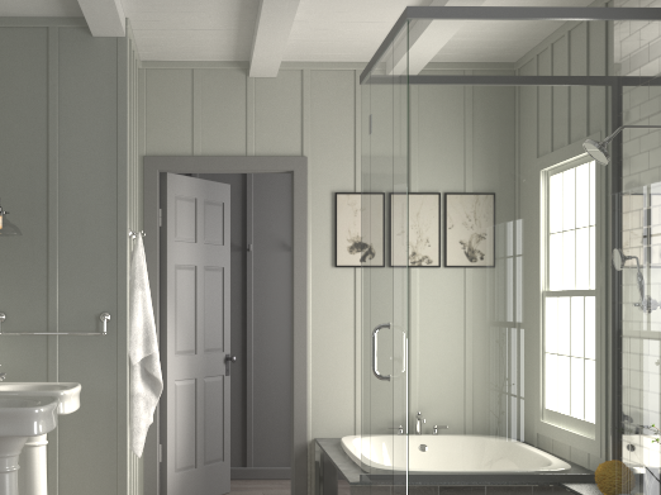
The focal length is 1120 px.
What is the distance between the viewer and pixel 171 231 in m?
6.91

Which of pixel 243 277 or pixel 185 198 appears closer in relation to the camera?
pixel 185 198

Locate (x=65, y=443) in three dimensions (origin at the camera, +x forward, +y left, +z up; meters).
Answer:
(5.70, 1.38, -1.02)

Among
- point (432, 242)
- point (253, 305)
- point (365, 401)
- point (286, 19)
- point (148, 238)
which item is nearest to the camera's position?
point (432, 242)

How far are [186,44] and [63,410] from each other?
96.8 inches

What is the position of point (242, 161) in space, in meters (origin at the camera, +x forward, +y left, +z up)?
(6.88, 0.54, 0.53)

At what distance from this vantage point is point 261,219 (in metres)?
8.21

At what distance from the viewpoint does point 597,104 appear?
4.17m

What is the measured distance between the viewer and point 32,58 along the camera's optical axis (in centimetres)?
578

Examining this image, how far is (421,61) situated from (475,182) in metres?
0.48

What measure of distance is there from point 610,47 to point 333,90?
2983mm

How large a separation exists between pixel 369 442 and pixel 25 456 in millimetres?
1597

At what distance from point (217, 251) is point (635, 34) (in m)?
3.81

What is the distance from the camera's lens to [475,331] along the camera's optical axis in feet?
13.4

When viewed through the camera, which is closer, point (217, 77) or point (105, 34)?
point (105, 34)

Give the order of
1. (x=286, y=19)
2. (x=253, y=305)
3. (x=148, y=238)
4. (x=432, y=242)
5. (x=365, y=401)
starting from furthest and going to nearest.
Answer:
(x=253, y=305)
(x=148, y=238)
(x=286, y=19)
(x=365, y=401)
(x=432, y=242)

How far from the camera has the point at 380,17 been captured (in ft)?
19.5

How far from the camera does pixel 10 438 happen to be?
4269mm

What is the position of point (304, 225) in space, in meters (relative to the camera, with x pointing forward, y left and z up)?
(6.90, 0.16, 0.13)

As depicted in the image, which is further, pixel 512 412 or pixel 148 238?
pixel 148 238

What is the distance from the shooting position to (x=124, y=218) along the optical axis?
5.79m

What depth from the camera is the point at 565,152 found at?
13.6ft

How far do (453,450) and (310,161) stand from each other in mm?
3211
